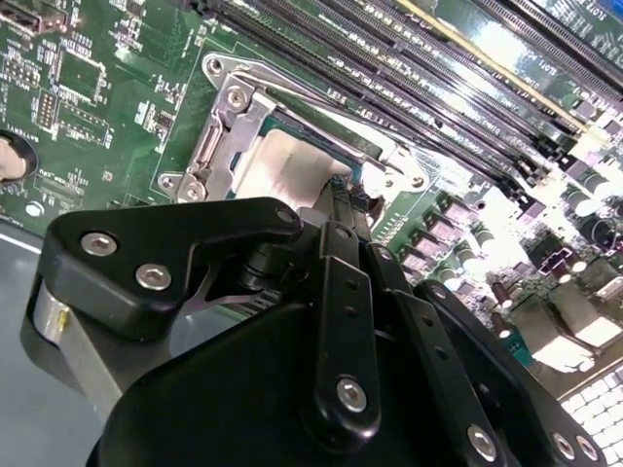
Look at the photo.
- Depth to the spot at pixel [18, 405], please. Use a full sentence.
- The spot at pixel [18, 405] has a depth from the camera of 220 mm.
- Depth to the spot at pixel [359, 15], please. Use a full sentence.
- The spot at pixel [359, 15] has a depth from the camera of 130 mm.
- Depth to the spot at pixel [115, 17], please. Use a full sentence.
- The spot at pixel [115, 17] has a depth from the camera of 137 mm.
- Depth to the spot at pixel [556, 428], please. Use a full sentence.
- The spot at pixel [556, 428] has a depth from the camera of 80 mm.
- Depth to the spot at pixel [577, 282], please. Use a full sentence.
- The spot at pixel [577, 282] has a depth from the camera of 185 mm.
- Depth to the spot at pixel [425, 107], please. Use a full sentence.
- The spot at pixel [425, 107] has a depth from the camera of 147 mm.
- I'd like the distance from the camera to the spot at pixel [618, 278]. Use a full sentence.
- The camera is separated from the spot at pixel [618, 278] by 171 mm.
